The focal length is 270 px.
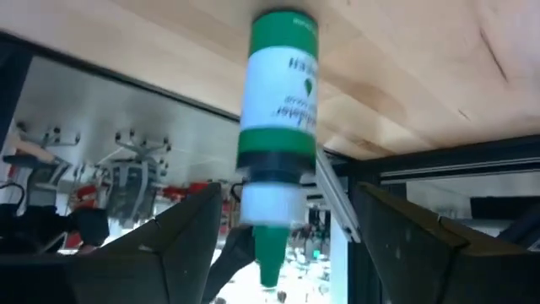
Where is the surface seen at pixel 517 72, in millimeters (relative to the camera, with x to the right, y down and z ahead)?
(143, -46, 156)

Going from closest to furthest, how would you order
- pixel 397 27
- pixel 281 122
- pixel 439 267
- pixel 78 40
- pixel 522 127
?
pixel 439 267 → pixel 281 122 → pixel 397 27 → pixel 78 40 → pixel 522 127

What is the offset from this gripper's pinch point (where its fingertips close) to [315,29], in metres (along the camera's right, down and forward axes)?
(0.011, -0.076, 0.021)

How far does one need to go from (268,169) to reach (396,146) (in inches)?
9.57

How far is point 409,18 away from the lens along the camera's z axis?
0.409 feet

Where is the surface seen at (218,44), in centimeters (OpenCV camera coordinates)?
(-2.9, -6.1, 15.5)

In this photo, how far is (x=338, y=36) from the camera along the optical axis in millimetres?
141

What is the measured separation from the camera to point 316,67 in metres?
0.126

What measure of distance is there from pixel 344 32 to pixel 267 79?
5.4 cm

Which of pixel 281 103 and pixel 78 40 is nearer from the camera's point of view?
pixel 281 103

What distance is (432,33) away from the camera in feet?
0.436

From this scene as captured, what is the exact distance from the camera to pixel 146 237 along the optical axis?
63 mm

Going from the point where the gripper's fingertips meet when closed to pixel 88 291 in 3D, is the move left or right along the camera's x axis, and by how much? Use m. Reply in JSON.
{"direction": "left", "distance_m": 0.035}

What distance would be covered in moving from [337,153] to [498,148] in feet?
0.524

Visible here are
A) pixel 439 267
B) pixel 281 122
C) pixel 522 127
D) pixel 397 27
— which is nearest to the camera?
pixel 439 267

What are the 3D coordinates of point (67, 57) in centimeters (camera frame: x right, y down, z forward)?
(-13.5, -6.3, 18.1)

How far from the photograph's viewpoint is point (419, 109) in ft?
0.695

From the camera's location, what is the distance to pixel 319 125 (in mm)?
262

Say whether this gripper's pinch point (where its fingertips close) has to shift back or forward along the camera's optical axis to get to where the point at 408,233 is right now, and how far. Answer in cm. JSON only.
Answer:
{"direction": "back", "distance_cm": 3.5}

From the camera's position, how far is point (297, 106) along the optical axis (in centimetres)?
11.3

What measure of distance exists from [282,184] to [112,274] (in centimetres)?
7.0

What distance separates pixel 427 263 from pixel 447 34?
0.117 metres

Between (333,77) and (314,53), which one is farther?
(333,77)

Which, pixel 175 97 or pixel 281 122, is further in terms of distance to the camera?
pixel 175 97

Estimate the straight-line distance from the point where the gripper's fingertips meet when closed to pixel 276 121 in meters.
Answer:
0.032

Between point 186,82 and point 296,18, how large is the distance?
10.8 cm

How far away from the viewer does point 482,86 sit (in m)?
0.174
